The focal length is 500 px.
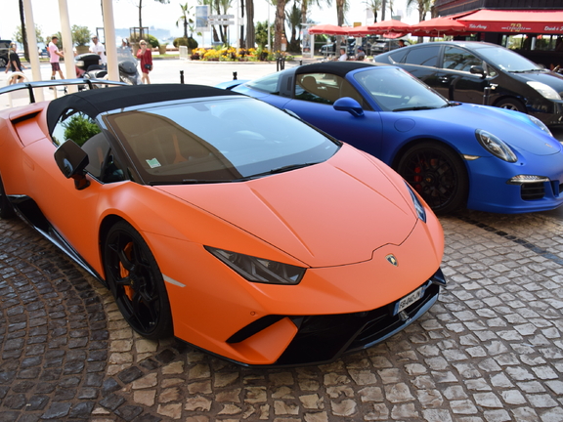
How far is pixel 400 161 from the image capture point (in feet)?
15.8

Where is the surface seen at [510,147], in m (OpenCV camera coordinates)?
(1.99, -0.56, 4.32)

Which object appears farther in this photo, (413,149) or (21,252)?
(413,149)

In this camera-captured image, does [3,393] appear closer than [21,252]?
Yes

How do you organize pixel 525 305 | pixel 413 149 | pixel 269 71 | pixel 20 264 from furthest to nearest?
pixel 269 71, pixel 413 149, pixel 20 264, pixel 525 305

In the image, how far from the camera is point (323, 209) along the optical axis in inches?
99.7

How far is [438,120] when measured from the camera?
4.58m

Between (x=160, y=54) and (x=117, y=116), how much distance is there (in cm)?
4764

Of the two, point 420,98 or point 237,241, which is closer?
point 237,241

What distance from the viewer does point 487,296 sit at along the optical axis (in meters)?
3.21

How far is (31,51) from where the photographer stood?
9941 millimetres

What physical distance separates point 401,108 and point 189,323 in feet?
11.5

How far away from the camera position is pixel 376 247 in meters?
2.38

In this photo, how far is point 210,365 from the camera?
2.54m

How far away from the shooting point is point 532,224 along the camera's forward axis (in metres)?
4.47

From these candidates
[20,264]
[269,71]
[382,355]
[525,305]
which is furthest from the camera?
[269,71]

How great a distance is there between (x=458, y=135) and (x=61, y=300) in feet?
11.3

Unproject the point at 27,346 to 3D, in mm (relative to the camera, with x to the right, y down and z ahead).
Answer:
(-1378, 735, 2696)

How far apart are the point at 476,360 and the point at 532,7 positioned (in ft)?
67.6

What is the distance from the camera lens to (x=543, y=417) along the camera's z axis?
218 cm

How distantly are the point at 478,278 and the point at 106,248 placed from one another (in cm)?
245

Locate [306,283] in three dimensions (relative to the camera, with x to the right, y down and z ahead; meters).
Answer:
(0.11, 0.31, 2.13)

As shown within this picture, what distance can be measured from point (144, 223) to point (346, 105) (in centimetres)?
285
